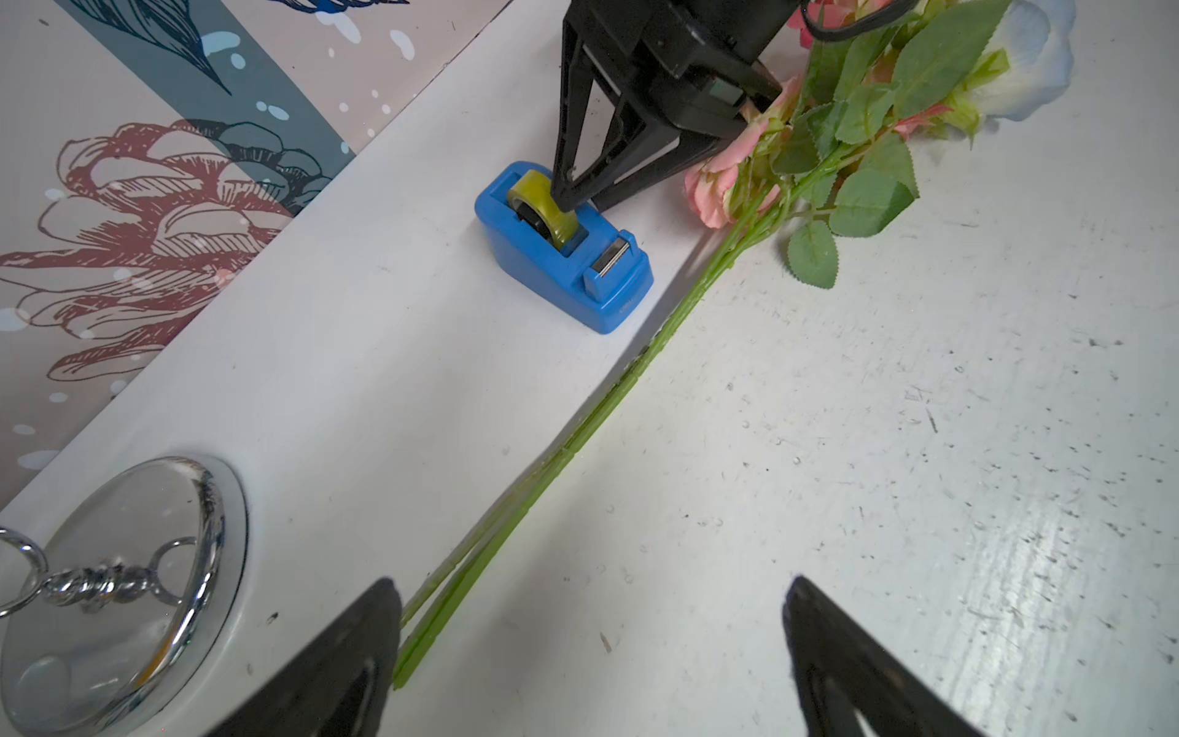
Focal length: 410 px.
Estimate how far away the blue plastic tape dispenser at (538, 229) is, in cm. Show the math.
Actual size ≈ 12.2 cm
Edges: (486, 188), (636, 305)
Apparent size = √((636 − 486)² + (305 − 188)²) = 190 px
Depth = focal length × actual size / apparent size = 410 × 12.2 / 190 = 26.3 cm
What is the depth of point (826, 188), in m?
0.243
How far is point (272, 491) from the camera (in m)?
0.271
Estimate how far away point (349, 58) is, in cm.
40.7
